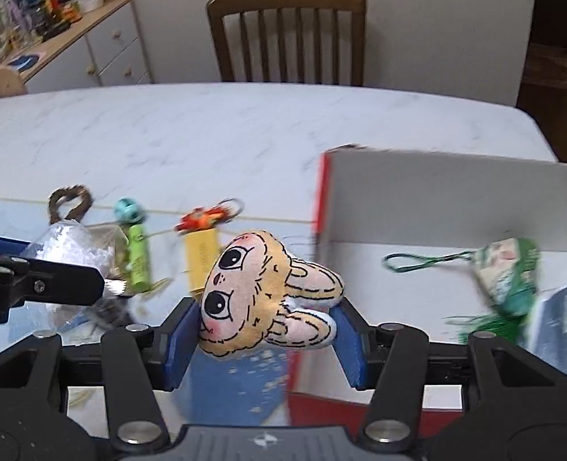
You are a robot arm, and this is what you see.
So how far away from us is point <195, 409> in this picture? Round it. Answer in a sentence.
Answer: Point <195, 409> has a depth from the camera of 31 cm.
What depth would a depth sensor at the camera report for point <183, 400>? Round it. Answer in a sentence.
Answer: The distance between the lens and point <183, 400> is 32 cm.
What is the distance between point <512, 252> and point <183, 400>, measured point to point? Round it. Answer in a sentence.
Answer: As the crow flies, point <512, 252> to point <183, 400> is 31 cm.
